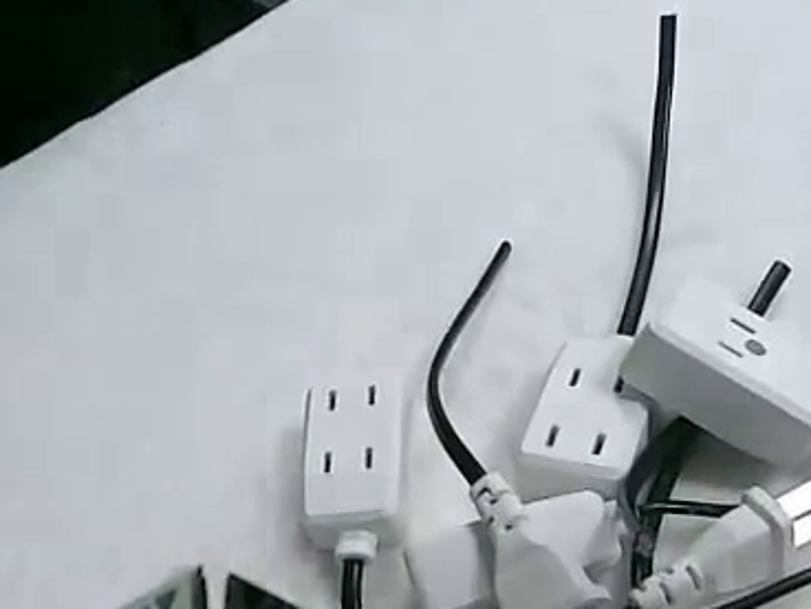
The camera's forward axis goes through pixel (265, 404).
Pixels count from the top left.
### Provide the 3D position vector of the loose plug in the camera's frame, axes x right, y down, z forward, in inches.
(2.3, 1.6, 8.9)

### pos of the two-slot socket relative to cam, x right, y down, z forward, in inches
(0.9, 0.6, 10.9)

